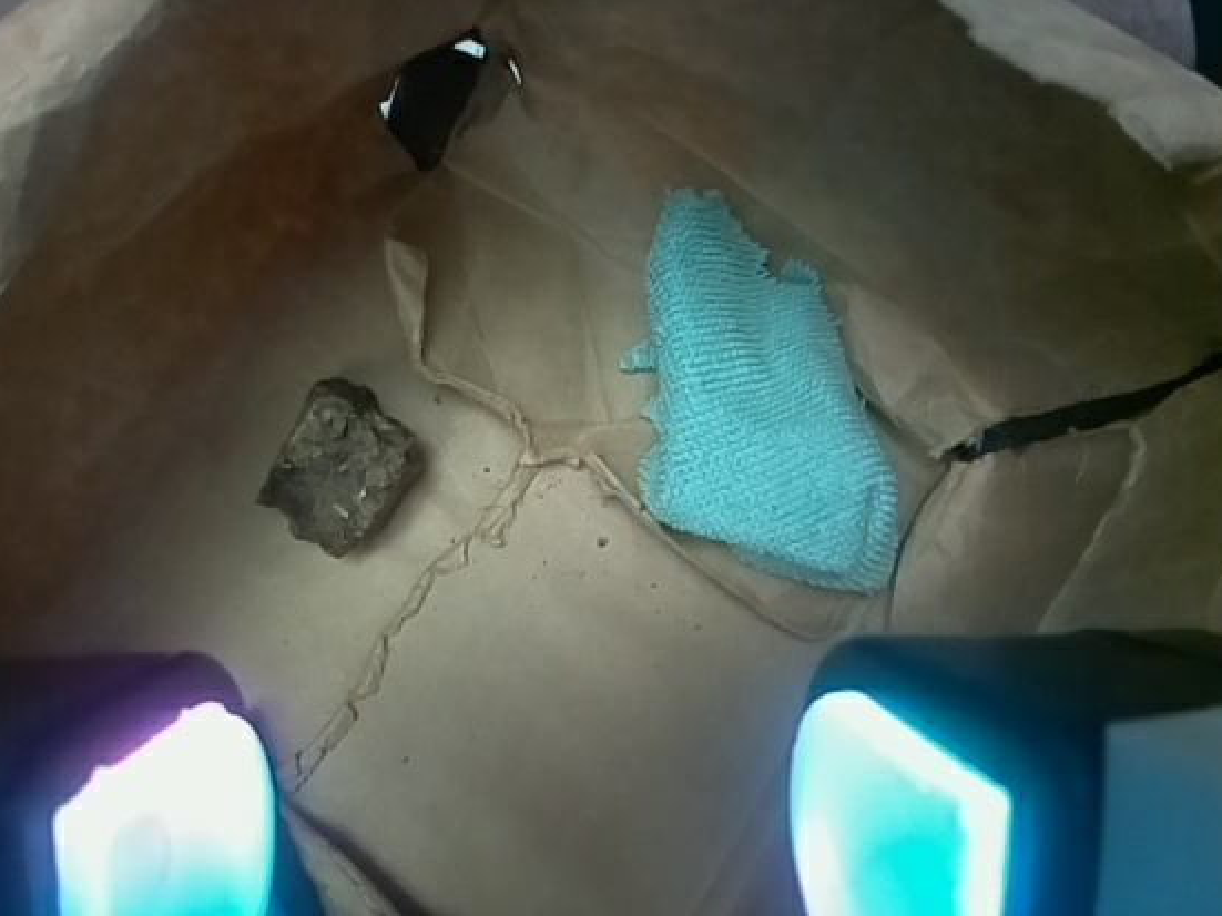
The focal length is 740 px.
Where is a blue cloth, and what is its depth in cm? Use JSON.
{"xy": [761, 395], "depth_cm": 16.3}
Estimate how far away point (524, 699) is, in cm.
18.0
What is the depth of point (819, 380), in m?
0.166
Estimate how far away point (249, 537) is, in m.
0.189
